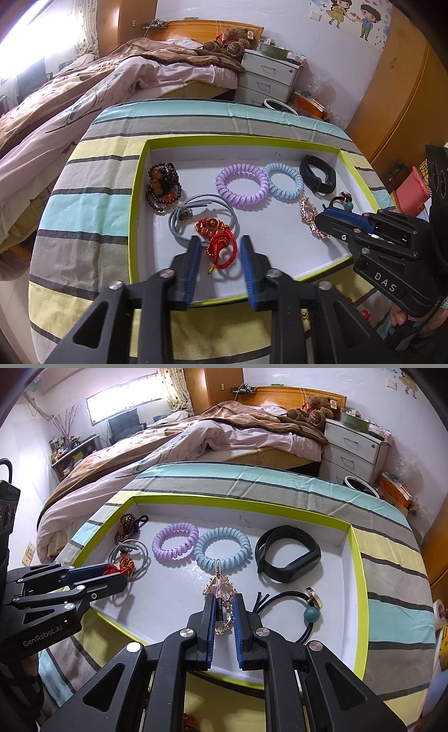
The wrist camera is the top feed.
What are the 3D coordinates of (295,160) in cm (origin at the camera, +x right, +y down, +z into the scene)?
(10.3, -4.9, 22.2)

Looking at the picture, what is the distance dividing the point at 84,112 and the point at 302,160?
0.555 metres

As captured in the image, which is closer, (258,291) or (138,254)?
(258,291)

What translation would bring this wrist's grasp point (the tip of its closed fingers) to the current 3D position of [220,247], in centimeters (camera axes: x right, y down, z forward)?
(-0.1, 0.2, -1.1)

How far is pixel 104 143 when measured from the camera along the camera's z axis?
189 millimetres

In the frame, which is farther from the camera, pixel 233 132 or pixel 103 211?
pixel 233 132

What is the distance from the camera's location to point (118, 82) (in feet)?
1.300

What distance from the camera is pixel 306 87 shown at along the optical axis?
1.152 metres

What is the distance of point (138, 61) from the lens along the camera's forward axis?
447mm

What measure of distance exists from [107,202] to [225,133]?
0.591 feet

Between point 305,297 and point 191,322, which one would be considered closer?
point 305,297

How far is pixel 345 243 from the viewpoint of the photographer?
6.18 inches

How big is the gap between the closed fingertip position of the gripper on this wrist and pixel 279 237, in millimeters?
57

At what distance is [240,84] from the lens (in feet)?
3.549

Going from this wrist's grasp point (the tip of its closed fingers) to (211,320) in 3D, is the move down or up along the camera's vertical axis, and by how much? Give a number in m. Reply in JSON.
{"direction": "down", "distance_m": 0.056}

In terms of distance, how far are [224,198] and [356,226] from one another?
0.126 m

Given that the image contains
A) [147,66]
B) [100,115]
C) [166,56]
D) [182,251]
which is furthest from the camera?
[166,56]

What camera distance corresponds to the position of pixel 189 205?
0.464ft

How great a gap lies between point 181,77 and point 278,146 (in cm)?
75.9

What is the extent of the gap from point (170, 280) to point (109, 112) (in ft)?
1.025

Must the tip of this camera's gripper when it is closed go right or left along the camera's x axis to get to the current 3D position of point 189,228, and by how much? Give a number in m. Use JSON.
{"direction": "left", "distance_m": 0.027}

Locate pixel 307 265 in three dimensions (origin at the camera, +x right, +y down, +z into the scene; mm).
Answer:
(79, 65, 137)

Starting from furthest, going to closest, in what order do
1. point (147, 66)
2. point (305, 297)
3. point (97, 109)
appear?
point (147, 66), point (97, 109), point (305, 297)

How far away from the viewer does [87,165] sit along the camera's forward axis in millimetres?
161

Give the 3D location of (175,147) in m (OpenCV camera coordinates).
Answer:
(-0.050, -0.052, 0.173)

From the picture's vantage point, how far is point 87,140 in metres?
0.191

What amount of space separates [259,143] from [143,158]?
5.12 inches
